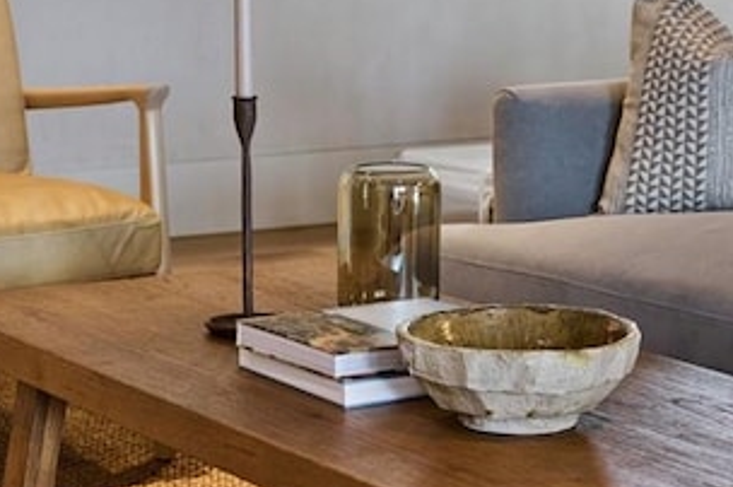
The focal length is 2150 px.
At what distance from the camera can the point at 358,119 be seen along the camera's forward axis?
5729 mm

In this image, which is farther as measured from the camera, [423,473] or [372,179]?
[372,179]

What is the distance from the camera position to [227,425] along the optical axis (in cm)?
207

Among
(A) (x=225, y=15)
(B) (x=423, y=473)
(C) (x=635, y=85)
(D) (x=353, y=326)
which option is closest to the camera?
(B) (x=423, y=473)

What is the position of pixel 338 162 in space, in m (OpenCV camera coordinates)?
(-0.07, -0.22, 5.73)

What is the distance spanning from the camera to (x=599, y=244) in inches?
121

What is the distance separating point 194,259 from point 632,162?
6.48 feet

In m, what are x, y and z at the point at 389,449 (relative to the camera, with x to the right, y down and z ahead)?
(0.02, 0.19, 1.97)

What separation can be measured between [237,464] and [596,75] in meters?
4.21

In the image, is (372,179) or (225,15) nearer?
(372,179)

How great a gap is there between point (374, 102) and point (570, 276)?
2775mm

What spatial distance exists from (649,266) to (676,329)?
14cm

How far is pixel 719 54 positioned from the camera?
3.38m

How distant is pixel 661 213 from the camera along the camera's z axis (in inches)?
131

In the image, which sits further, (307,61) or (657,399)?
(307,61)

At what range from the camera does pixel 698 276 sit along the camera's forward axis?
9.32 ft

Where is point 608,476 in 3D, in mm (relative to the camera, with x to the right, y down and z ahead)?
(210, 202, 1877)

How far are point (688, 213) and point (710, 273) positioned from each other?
1.54 ft

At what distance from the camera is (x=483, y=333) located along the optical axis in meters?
2.15

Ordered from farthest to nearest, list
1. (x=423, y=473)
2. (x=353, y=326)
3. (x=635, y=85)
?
(x=635, y=85) > (x=353, y=326) > (x=423, y=473)

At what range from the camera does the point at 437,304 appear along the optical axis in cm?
236

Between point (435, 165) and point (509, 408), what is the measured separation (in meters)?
3.06

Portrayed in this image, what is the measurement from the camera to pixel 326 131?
5.69 metres
